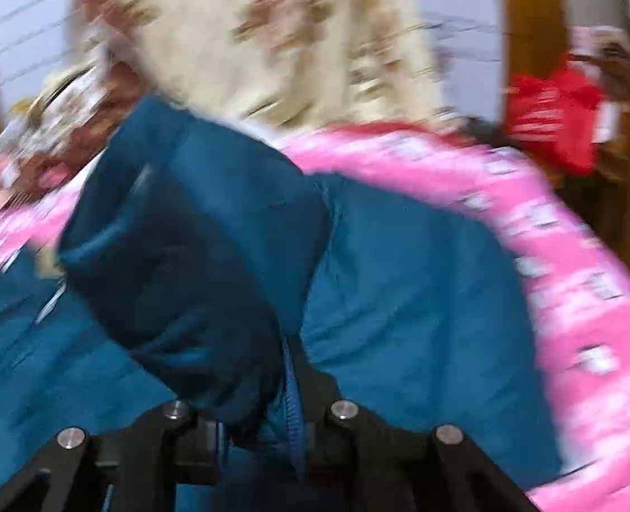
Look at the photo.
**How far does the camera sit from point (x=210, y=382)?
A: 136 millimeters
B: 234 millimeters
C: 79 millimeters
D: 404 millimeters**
C: 79 millimeters

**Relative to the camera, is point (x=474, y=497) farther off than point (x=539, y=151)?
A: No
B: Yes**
A: No

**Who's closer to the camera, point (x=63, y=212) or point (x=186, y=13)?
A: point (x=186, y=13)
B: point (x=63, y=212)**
B: point (x=63, y=212)

